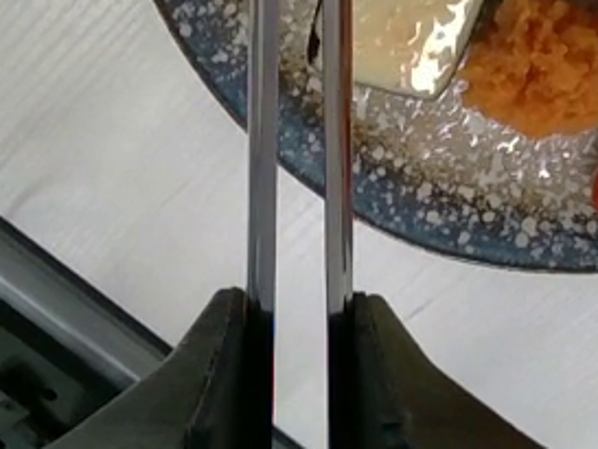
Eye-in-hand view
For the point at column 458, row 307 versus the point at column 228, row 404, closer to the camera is the point at column 228, row 404.
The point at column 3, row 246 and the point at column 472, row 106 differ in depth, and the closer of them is the point at column 472, row 106.
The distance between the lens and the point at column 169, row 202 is 30.2 cm.
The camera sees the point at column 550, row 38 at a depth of 21.9 cm.
